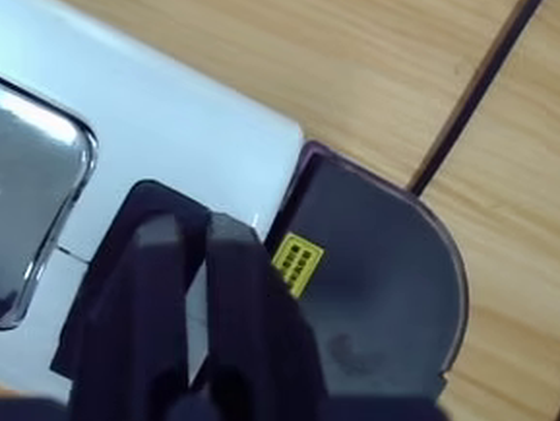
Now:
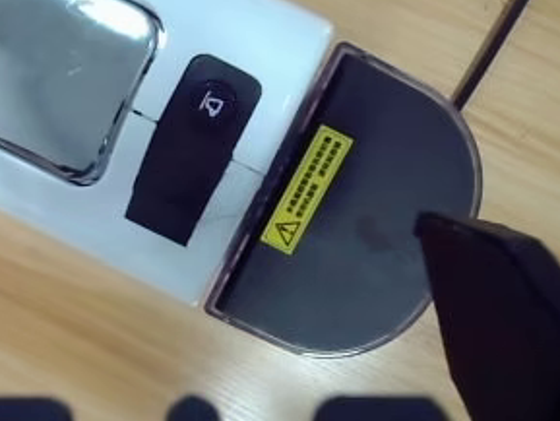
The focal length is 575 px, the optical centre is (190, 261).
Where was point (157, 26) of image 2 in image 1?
[91, 142]
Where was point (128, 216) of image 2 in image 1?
[54, 368]
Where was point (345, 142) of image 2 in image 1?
[315, 252]
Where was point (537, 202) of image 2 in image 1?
[510, 275]
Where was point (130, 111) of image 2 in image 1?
[56, 248]
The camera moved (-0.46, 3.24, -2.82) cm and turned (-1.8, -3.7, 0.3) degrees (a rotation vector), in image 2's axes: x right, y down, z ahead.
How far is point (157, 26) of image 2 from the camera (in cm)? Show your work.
Match in image 1: (91, 142)
Lens distortion: small
With the camera's turn undone = (91, 142) rotated by (1.8, 3.7, -0.3) degrees = (128, 125)
Parallax in y = 125 - 26 = 99 px
Pixels from centre = 125 - 261 = -136 px
Depth = (focal length · move down - pixels from centre · move ahead) / parallax = (575 · 3.24 - (-136) · (-2.82)) / 99 = (1863 - 383.52) / 99 = 1479.48 / 99 = 14.9 cm
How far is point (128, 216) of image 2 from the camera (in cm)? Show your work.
Match in image 1: (54, 368)
Lens distortion: small
With the camera's turn undone = (54, 368) rotated by (1.8, 3.7, -0.3) degrees = (94, 349)
Parallax in y = 349 - 216 = 133 px
Pixels from centre = 349 - 261 = 88 px
Depth = (focal length · move down - pixels from centre · move ahead) / parallax = (575 · 3.24 - 88 · (-2.82)) / 133 = (1863 - (-248.16)) / 133 = 2111.16 / 133 = 15.9 cm
